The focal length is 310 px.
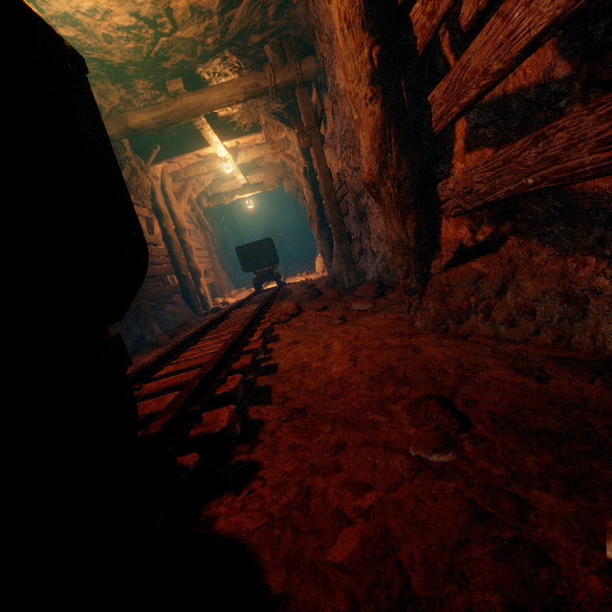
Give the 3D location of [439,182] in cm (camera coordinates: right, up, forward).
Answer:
(97, 90, 223)

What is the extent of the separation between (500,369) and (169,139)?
8.49 m

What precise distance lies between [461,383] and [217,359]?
1.38m

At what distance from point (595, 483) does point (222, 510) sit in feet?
3.65

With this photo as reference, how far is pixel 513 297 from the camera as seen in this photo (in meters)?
1.79

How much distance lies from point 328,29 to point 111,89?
12.8 ft

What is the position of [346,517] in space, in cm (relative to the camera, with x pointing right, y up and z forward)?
(11, -60, 86)

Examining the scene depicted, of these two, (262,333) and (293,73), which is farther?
(293,73)

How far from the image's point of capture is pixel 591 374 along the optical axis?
132 cm

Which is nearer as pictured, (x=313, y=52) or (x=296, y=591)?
(x=296, y=591)

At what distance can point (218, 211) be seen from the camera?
54.2ft

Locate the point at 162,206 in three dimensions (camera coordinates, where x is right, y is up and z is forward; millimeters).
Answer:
(-3898, 2707, 8289)

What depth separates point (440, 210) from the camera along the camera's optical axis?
2.18 metres

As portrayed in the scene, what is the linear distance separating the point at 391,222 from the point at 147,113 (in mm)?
5135

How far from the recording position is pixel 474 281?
77.1 inches

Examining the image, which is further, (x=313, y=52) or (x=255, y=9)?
(x=313, y=52)

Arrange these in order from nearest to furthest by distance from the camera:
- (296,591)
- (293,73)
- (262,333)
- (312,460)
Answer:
(296,591), (312,460), (262,333), (293,73)

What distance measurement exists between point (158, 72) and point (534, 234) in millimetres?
6066

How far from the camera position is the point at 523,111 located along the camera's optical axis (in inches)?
63.4

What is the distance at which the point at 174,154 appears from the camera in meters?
7.79

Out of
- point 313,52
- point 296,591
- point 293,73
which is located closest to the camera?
point 296,591

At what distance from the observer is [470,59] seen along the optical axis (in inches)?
58.9

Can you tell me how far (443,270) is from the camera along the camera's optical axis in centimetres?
215
